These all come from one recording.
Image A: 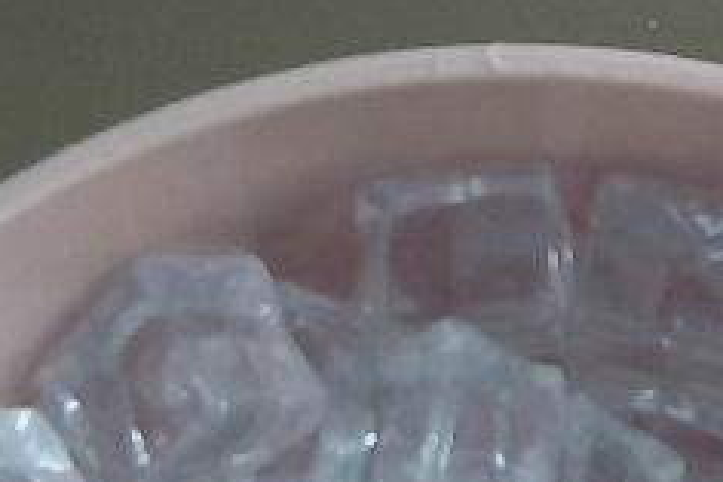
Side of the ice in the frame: left.
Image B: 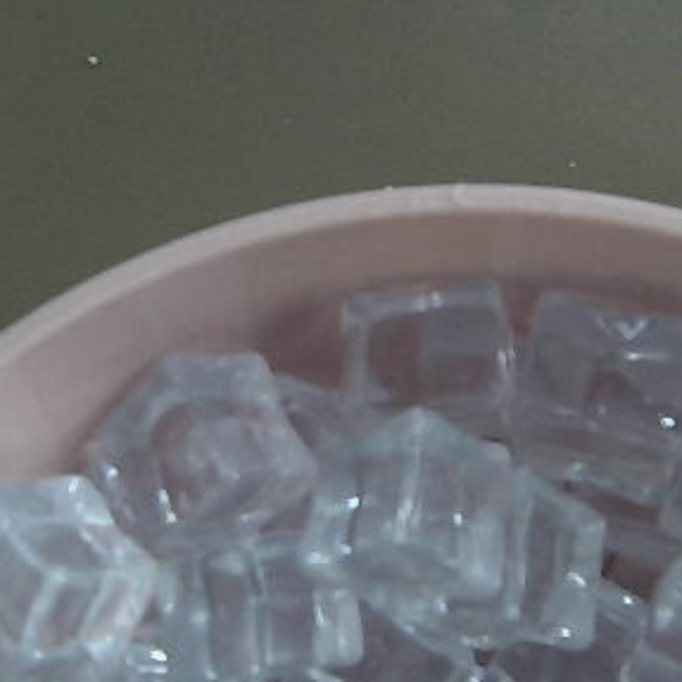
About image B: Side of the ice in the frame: left.
